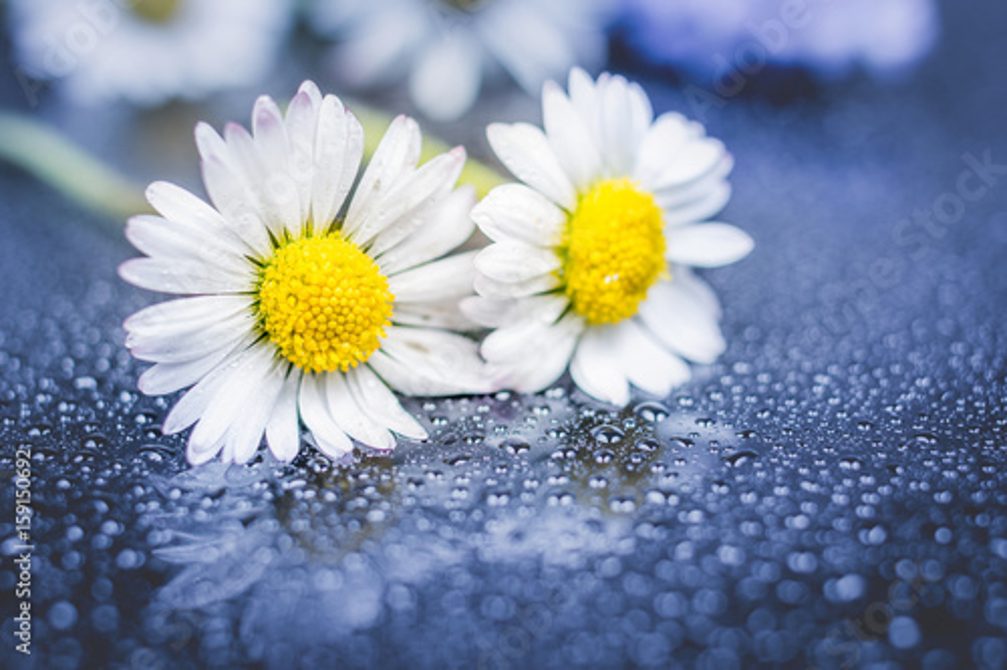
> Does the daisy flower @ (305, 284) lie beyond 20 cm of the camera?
No
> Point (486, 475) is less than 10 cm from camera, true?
Yes
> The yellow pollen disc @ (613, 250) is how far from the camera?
8.8 cm
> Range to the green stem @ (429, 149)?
9.5 cm
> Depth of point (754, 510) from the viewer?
7.9 cm
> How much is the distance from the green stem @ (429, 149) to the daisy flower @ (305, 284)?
1.6 cm
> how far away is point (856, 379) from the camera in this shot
9.3 cm
